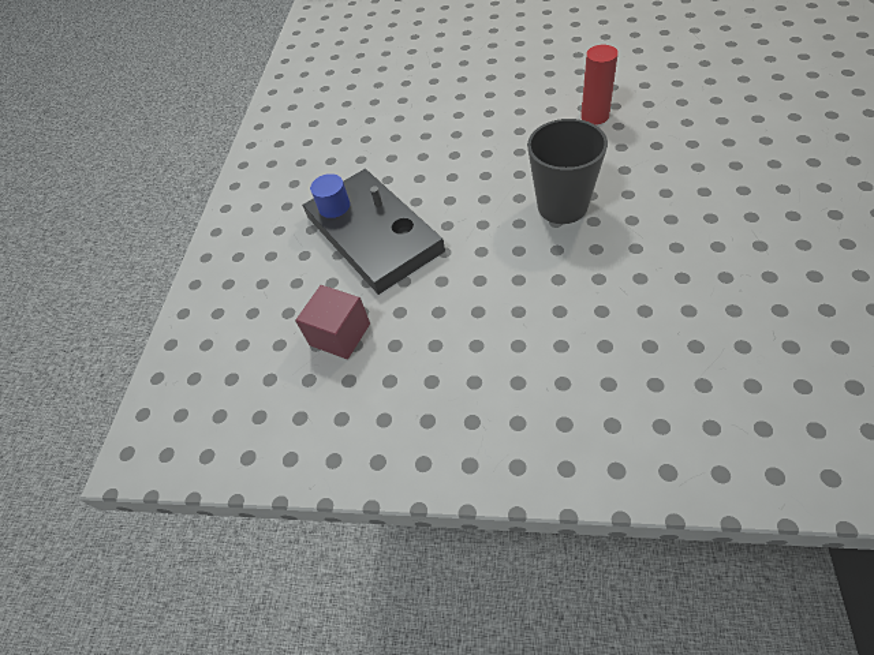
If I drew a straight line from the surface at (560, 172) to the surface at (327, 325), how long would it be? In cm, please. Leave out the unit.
24

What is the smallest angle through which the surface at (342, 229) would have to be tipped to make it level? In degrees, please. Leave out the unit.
0

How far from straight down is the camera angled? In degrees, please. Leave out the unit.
35

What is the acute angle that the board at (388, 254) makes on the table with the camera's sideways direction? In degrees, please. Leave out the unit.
53

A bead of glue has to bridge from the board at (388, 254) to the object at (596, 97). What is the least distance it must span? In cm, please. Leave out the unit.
23

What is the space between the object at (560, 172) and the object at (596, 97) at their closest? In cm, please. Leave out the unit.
9

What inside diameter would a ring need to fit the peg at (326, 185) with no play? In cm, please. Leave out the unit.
3

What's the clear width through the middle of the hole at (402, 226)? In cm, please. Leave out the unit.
2

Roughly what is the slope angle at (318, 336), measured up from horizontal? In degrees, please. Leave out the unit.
89

